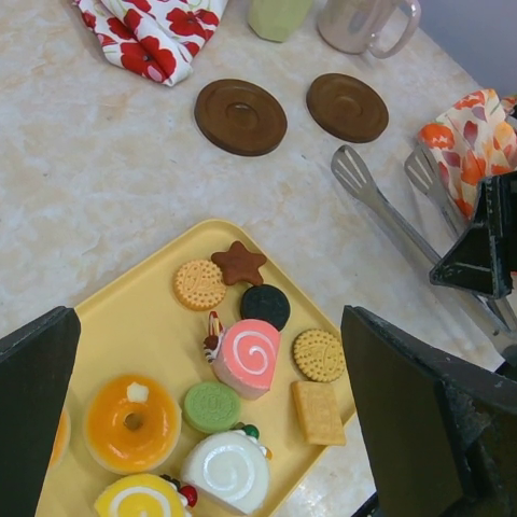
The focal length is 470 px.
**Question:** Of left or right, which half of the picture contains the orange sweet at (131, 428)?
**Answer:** Left.

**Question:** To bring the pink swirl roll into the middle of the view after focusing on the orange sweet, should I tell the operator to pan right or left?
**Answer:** Right.

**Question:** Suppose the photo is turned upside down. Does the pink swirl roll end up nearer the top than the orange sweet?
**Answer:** No.

